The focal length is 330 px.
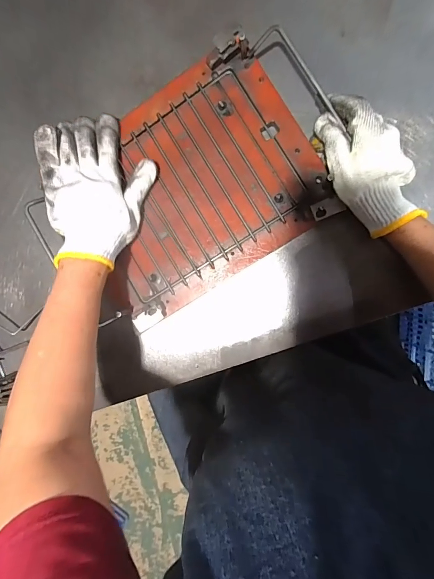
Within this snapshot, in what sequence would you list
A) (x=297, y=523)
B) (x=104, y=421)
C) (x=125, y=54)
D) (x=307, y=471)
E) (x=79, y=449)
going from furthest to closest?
(x=104, y=421) > (x=125, y=54) > (x=79, y=449) > (x=307, y=471) > (x=297, y=523)

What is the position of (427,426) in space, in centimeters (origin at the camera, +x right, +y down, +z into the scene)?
(14.6, 9.5, 23.0)

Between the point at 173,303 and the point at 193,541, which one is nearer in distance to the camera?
the point at 193,541

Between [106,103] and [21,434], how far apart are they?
15.50 inches

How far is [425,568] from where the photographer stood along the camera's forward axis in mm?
164

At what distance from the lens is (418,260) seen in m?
0.335

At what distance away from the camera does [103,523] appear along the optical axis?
23.5cm

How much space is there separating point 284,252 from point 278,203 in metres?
0.060

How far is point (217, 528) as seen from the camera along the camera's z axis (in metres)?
0.214

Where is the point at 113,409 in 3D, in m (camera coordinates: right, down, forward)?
(-0.374, 0.434, 1.202)

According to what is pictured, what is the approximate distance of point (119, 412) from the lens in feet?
3.926

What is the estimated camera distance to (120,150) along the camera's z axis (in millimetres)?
416

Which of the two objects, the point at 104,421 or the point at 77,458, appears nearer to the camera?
the point at 77,458

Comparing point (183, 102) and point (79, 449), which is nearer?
point (79, 449)

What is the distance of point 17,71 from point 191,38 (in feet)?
0.792

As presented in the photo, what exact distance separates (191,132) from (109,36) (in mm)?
182

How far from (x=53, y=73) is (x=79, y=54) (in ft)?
0.141

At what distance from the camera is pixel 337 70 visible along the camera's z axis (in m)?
0.386

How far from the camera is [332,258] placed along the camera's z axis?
0.398 meters

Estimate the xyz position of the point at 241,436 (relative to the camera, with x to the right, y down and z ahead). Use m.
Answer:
(0.020, 0.123, 0.278)

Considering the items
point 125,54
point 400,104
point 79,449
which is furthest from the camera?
point 125,54

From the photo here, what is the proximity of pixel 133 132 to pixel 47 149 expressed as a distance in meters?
0.103

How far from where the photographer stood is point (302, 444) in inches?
9.94
